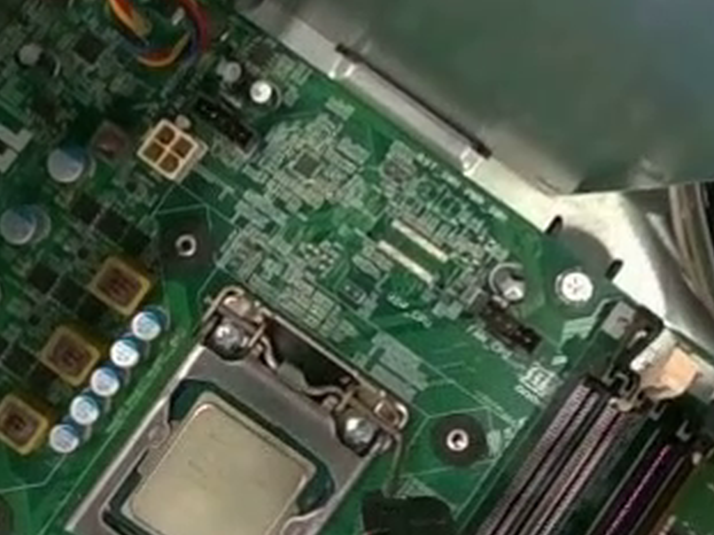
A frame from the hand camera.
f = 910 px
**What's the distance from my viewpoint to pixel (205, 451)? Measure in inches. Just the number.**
7.9

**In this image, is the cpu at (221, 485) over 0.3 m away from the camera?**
Nope

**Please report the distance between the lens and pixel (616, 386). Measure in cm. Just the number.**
19.9

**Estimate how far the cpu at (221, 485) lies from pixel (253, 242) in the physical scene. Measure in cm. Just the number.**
5.3

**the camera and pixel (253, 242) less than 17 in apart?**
Yep

